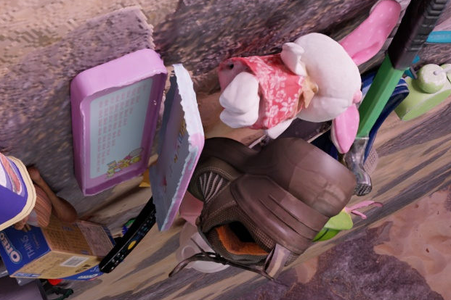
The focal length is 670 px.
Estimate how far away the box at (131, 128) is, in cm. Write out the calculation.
Edges: (159, 57), (159, 229)
True span ≈ 14.8 cm
Apparent span = 229 - 57 = 172 px
Depth = focal length * true span / apparent span = 670 * 14.8 / 172 = 57.7 cm
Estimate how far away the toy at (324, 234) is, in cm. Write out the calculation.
Edges: (179, 210), (366, 218)
True span ≈ 22.2 cm
Apparent span = sqrt((366 - 179)^2 + (218 - 210)^2) = 187 px
Depth = focal length * true span / apparent span = 670 * 22.2 / 187 = 79.5 cm
